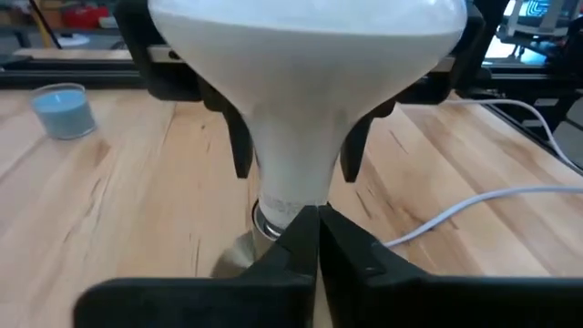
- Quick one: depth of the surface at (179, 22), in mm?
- Estimated at 80 millimetres.
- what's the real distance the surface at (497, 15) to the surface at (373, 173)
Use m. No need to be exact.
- Just about 0.35 metres.
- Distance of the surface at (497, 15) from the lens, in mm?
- It's roughly 436 millimetres from the lens.
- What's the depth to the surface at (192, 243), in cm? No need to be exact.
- Depth: 22 centimetres.
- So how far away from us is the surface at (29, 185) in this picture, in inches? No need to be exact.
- I'd say 10 inches.
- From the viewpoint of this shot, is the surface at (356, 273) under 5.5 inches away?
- yes
